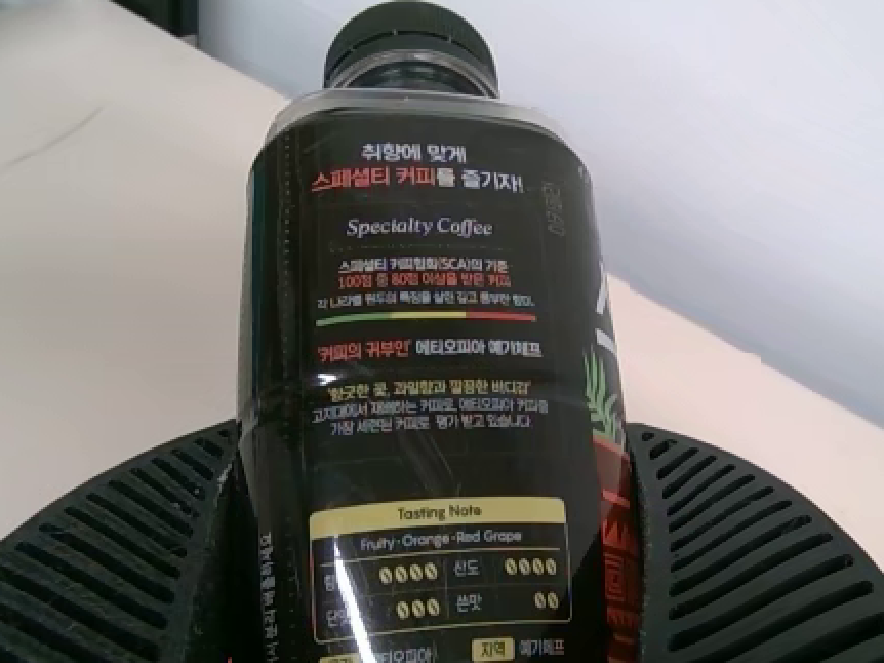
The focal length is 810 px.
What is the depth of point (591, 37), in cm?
42.4
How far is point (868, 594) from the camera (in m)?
0.09
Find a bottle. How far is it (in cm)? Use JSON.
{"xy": [437, 635], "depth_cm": 9.1}
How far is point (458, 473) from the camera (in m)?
0.10
